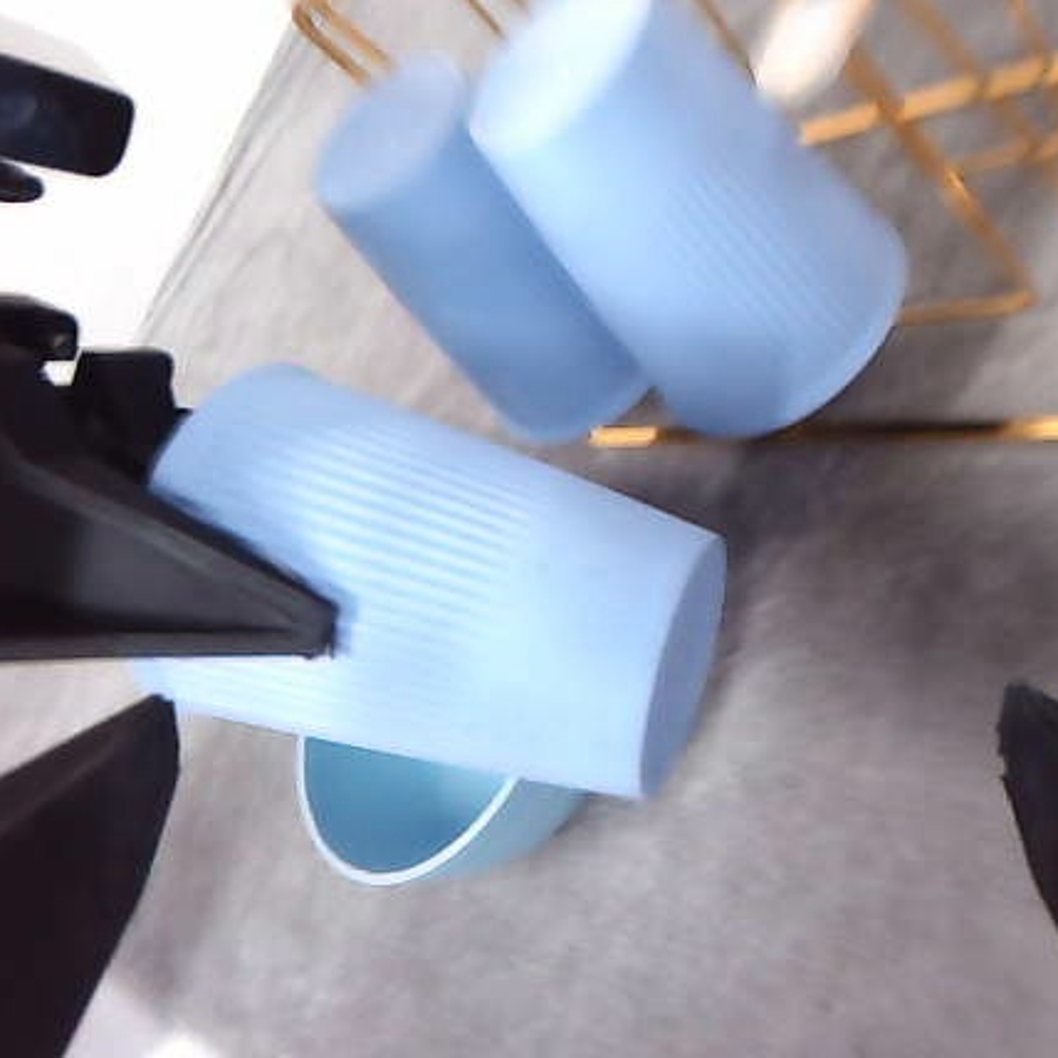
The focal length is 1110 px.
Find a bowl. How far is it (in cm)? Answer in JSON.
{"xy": [396, 824], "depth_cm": 36.6}
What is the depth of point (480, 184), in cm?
30.0
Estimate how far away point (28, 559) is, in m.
0.194
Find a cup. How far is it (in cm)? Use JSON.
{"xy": [448, 587], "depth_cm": 19.7}
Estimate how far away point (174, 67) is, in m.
0.929
